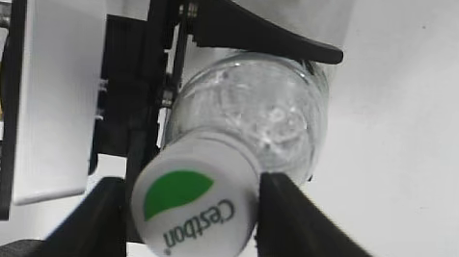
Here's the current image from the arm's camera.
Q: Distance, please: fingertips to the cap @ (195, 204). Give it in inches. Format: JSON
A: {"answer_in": 0.1}
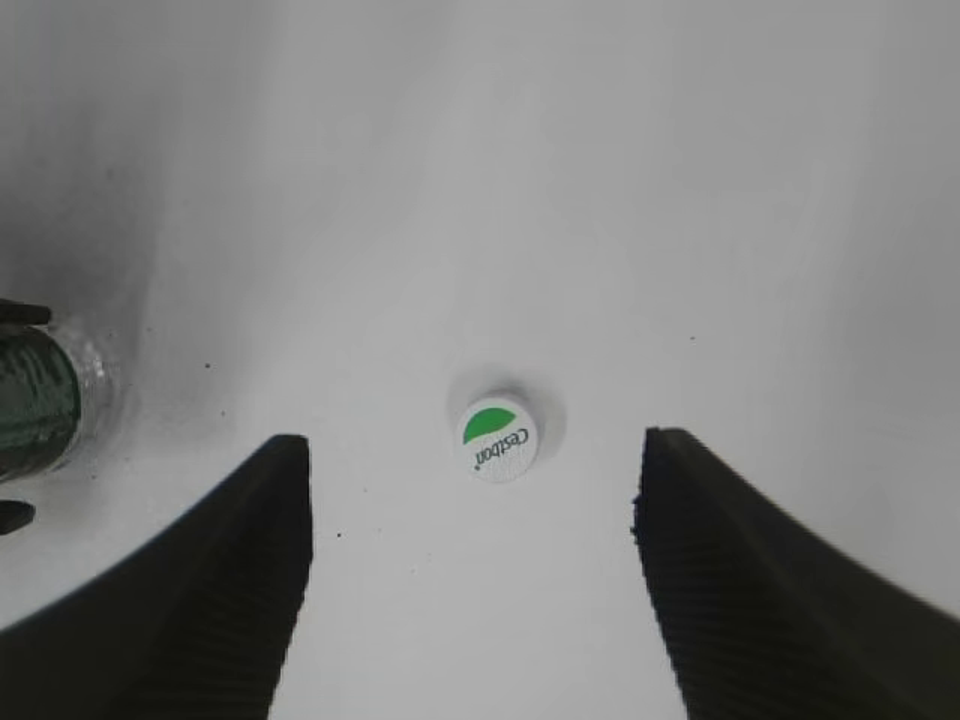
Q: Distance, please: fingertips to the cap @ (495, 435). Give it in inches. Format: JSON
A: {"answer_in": 6.1}
